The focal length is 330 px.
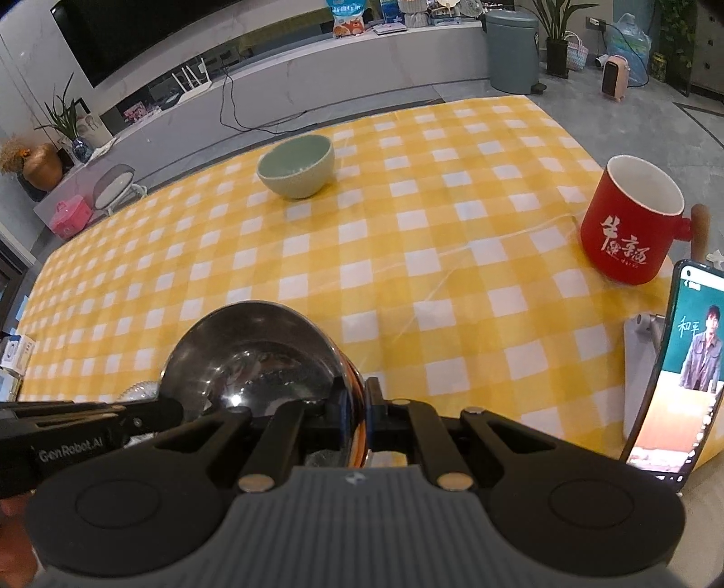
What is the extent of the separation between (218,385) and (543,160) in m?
0.419

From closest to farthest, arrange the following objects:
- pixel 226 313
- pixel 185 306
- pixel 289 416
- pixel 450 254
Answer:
1. pixel 289 416
2. pixel 226 313
3. pixel 450 254
4. pixel 185 306

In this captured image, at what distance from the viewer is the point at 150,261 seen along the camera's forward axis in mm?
423

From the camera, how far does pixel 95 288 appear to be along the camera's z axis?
1.438 ft

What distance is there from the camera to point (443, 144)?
1.327 feet

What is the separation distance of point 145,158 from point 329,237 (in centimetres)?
181.1

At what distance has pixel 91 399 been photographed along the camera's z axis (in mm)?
316

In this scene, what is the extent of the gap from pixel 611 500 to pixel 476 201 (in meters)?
0.337

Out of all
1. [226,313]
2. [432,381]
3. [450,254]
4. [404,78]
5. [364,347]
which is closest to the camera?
[226,313]

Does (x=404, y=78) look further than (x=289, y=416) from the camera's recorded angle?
Yes

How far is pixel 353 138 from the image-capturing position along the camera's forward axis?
1.510 ft

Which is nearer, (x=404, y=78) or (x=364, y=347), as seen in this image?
(x=364, y=347)

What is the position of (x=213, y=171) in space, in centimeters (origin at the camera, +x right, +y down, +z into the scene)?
(-24.8, -23.2, 51.9)

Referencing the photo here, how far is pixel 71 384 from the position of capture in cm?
33.8

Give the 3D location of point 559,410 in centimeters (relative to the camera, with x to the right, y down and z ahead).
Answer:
(14.7, 7.7, 20.5)

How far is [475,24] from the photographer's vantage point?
3.632 feet

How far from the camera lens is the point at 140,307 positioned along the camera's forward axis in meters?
0.375

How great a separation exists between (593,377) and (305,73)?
1.625 m

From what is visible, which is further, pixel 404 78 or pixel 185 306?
pixel 404 78

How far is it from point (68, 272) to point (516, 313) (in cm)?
77.9

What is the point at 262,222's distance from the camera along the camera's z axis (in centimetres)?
39.7

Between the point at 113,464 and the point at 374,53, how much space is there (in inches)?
66.20

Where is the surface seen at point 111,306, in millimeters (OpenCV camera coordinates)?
(-354, 2, 398)
